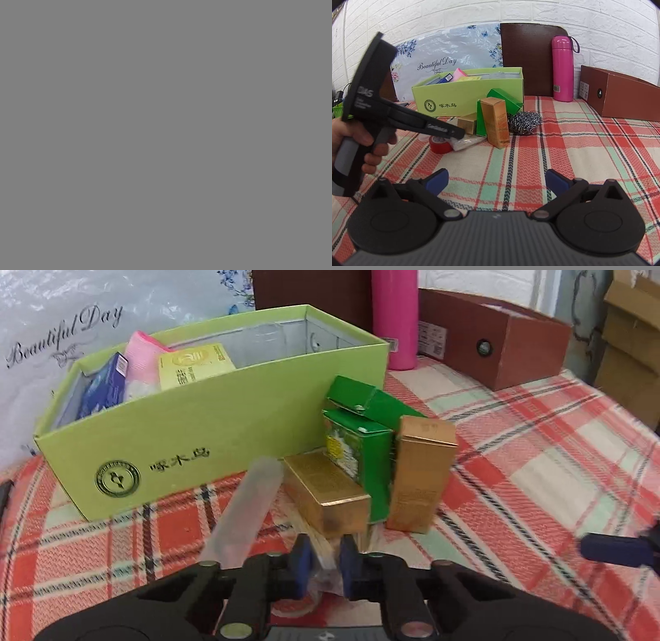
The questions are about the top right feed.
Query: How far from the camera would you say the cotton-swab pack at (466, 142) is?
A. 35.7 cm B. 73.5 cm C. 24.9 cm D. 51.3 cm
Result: C. 24.9 cm
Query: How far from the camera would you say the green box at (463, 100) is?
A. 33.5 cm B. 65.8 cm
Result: A. 33.5 cm
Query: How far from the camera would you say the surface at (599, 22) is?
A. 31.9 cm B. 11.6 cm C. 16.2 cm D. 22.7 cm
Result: A. 31.9 cm
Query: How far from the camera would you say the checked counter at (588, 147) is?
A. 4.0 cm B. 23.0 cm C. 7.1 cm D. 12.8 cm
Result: B. 23.0 cm
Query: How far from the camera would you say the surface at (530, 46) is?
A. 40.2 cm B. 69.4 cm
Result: A. 40.2 cm
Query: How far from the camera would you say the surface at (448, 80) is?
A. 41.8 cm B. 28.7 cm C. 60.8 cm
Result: A. 41.8 cm
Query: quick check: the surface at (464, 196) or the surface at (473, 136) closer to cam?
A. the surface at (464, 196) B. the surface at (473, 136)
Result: A. the surface at (464, 196)
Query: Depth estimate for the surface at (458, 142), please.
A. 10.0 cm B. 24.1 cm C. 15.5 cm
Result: B. 24.1 cm
